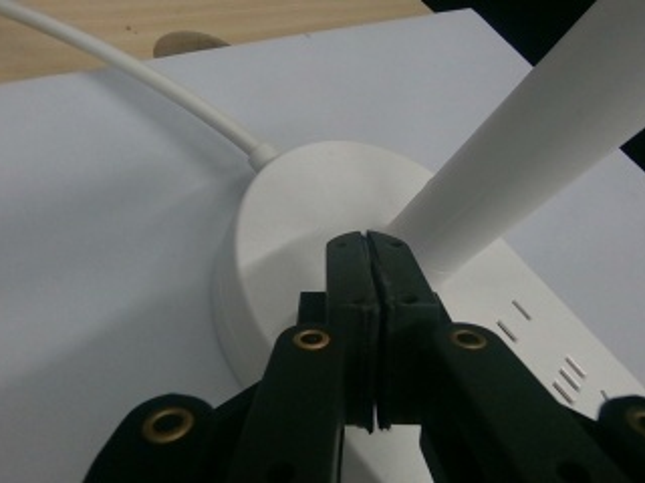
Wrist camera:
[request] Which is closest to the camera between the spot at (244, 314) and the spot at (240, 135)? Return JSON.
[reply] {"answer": "spot at (244, 314)"}
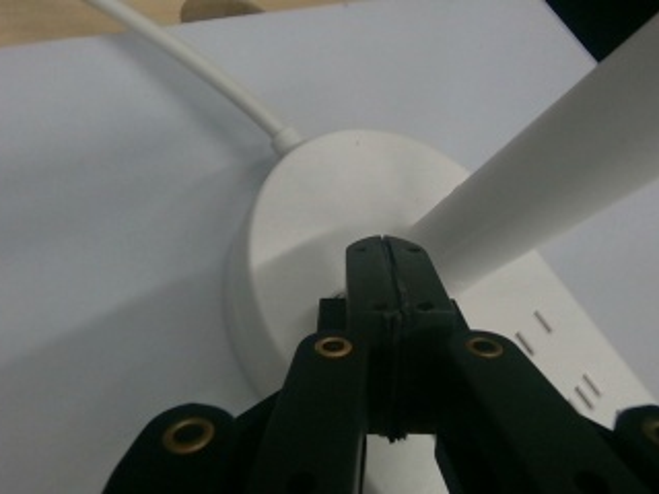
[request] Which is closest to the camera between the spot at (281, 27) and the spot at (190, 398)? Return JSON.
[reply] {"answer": "spot at (190, 398)"}
